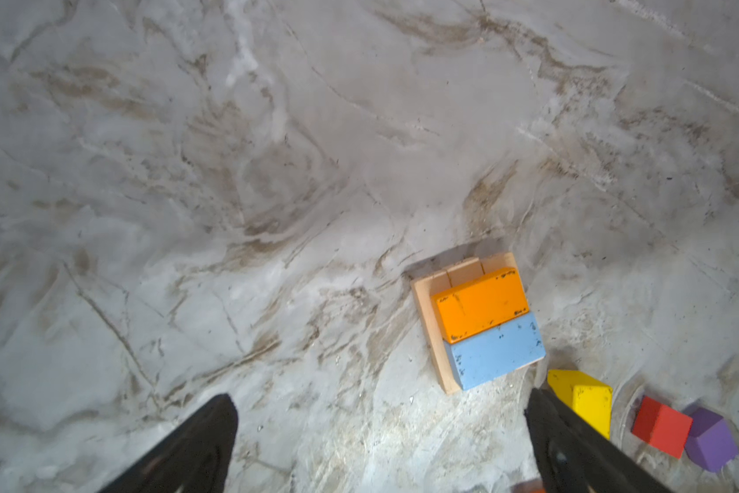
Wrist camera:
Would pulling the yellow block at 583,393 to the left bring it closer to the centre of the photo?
Yes.
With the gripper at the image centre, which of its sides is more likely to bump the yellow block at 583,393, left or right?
Right.
